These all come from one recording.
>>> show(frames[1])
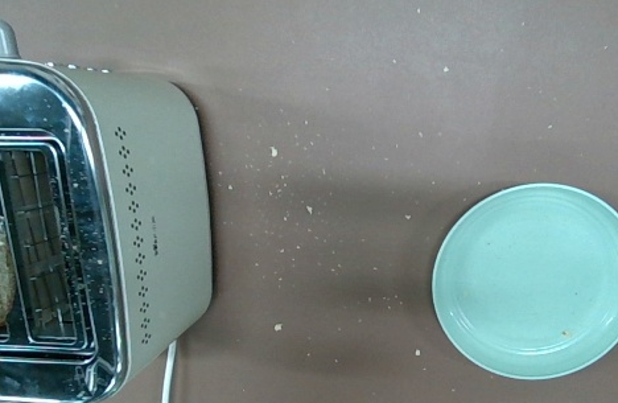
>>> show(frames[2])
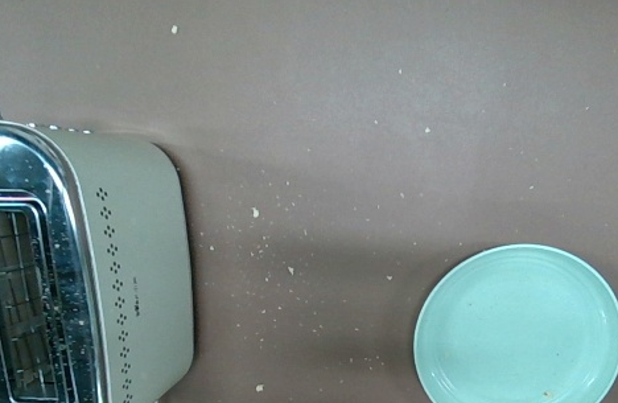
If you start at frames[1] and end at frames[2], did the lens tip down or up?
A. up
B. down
A
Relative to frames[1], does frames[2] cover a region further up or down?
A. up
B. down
A
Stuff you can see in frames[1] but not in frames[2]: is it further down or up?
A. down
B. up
A
